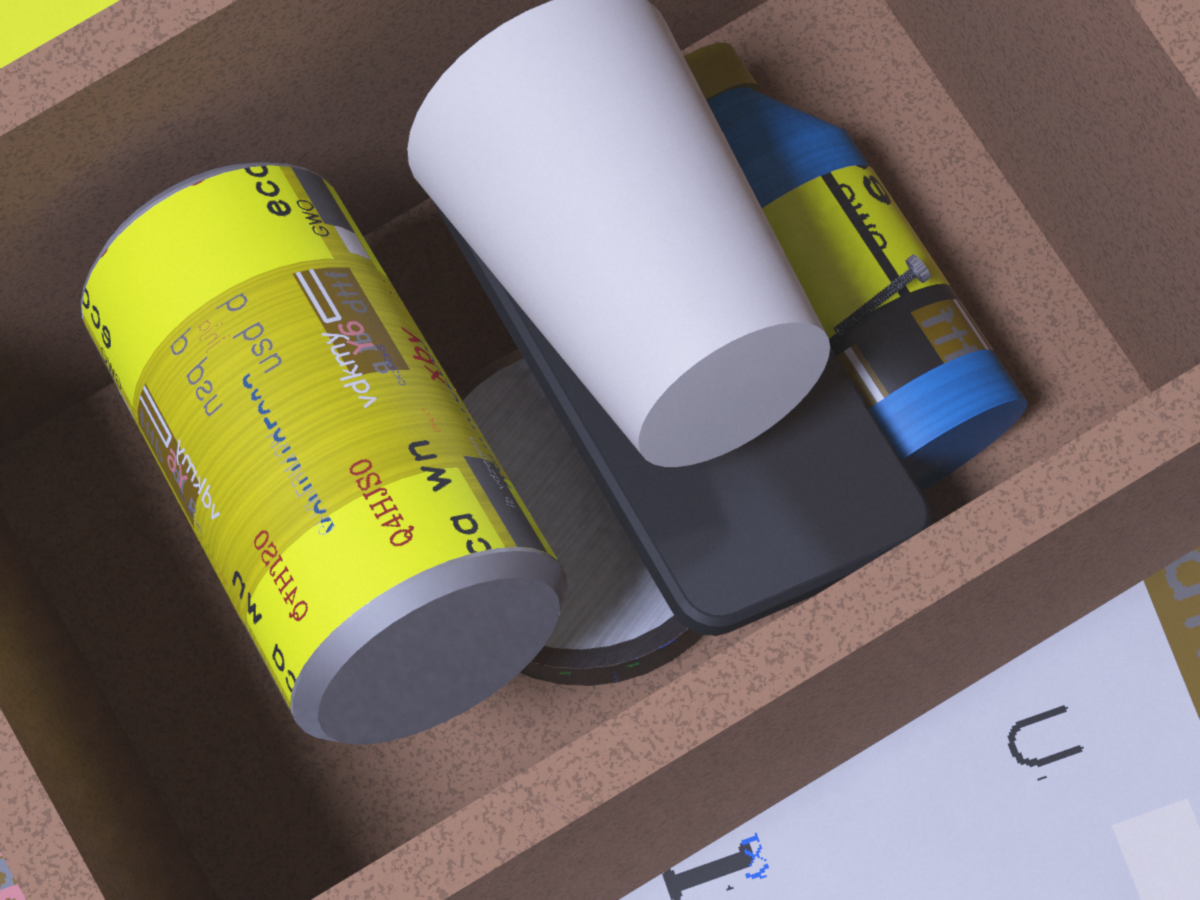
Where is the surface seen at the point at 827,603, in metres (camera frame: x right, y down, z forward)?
(0.045, 0.030, 0.573)

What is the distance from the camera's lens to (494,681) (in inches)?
25.19

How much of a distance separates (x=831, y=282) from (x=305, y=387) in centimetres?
15.2

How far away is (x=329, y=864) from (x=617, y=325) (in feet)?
0.628

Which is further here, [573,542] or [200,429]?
[573,542]

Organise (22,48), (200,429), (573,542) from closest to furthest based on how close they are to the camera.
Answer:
(200,429), (573,542), (22,48)

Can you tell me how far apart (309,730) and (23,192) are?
135mm

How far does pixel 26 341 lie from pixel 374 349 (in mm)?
126

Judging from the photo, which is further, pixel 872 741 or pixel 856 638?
pixel 872 741

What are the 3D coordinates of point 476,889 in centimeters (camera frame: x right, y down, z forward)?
(-2.5, 8.8, 57.5)

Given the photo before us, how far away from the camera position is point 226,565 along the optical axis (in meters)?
0.621

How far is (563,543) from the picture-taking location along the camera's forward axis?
71.4 centimetres

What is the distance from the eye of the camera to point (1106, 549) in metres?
0.646

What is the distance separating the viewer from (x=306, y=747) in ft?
2.431

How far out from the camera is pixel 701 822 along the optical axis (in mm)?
682

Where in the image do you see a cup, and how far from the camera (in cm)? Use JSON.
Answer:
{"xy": [622, 224], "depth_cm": 61.8}

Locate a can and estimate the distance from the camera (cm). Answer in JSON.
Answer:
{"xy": [320, 454], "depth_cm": 60.8}

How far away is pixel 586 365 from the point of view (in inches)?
24.66

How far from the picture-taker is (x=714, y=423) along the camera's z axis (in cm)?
63.3
